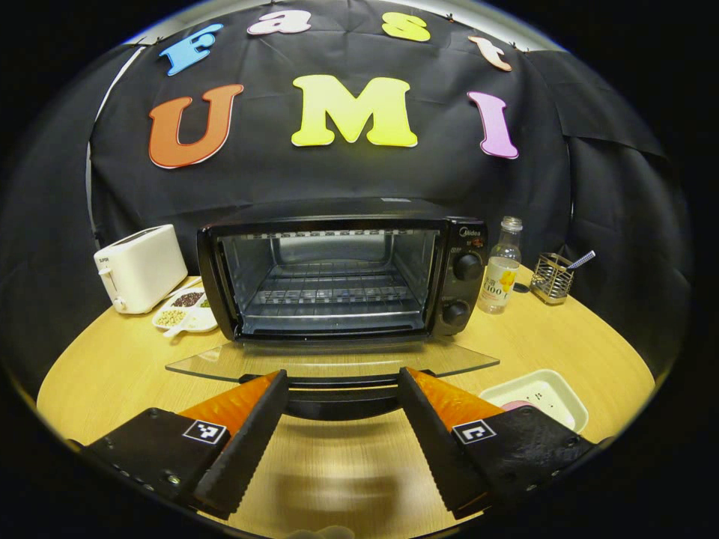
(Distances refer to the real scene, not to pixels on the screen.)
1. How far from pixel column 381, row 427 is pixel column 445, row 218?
About 26.1 centimetres.
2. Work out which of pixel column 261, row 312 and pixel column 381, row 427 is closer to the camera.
Pixel column 381, row 427.
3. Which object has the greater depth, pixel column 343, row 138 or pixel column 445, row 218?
Pixel column 343, row 138.
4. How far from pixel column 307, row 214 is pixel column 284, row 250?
About 22.5 centimetres.
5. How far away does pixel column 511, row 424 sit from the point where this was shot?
About 5.9 centimetres.
